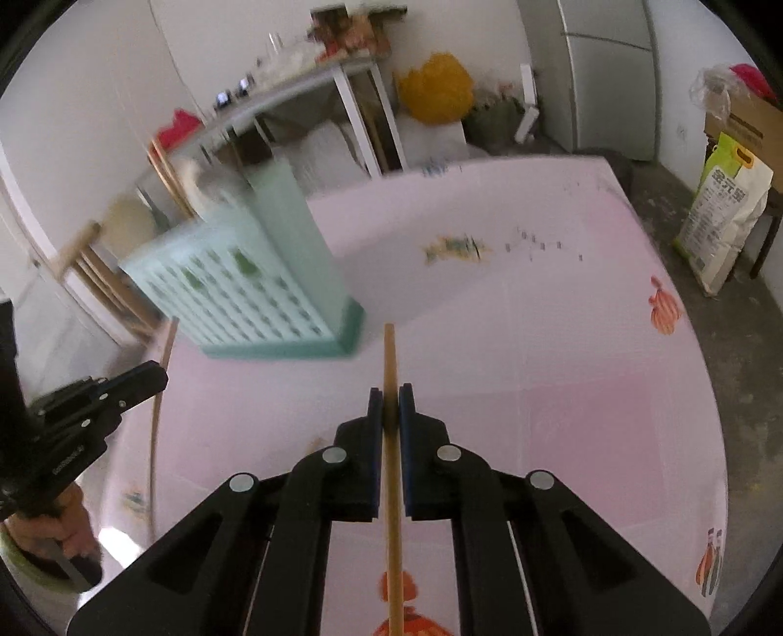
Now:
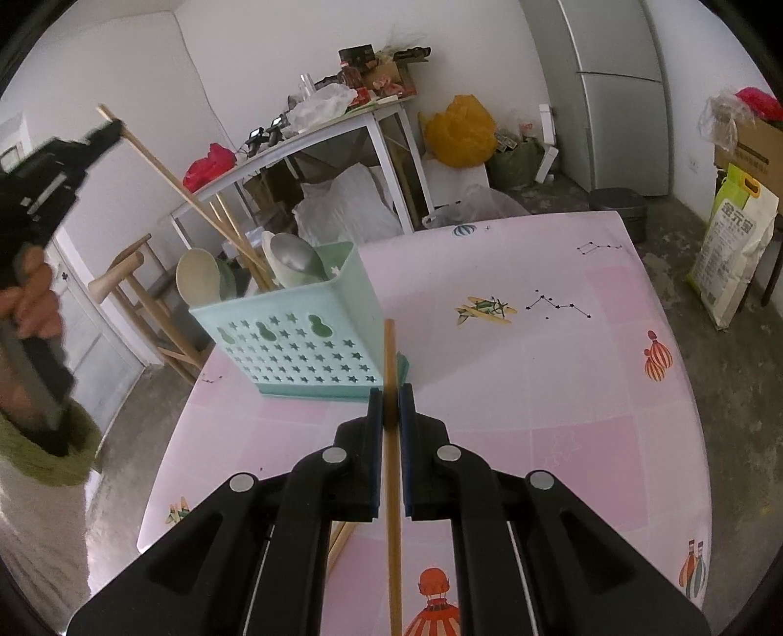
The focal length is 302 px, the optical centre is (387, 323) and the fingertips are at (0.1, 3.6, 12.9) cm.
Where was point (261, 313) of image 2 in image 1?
[182, 256]
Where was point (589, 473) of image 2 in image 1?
[593, 444]
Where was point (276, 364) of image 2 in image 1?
[212, 320]
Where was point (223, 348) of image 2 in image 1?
[159, 306]
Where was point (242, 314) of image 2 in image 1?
[166, 260]
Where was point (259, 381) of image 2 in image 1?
[201, 342]
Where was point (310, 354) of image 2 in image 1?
[243, 303]
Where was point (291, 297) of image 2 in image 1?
[208, 231]
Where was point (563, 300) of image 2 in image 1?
[549, 239]
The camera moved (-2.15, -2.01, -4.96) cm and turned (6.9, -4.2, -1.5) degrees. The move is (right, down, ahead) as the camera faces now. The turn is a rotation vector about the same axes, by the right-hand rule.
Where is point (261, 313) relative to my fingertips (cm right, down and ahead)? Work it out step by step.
In image 1: (182, 256)
Lens distortion: too large to triangulate
Depth ≈ 23.1 cm
Right of the camera ≈ -10.3 cm
Down from the camera ≈ -0.8 cm
From the fingertips = (right, down, depth) − fingertips = (-10.3, -0.8, 23.1) − (0.1, 3.6, 12.9) = (-10.4, -4.4, 10.2) cm
Between the fingers? no
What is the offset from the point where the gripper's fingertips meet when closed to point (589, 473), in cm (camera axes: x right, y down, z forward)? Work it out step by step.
In image 1: (593, 444)
Lens distortion: too large to triangulate
Depth ≈ 16.7 cm
Right of the camera ≈ 15.1 cm
Down from the camera ≈ 11.2 cm
From the fingertips = (right, down, depth) − fingertips = (15.1, 11.2, 16.7) − (0.1, 3.6, 12.9) = (15.0, 7.6, 3.8) cm
Between the fingers? no
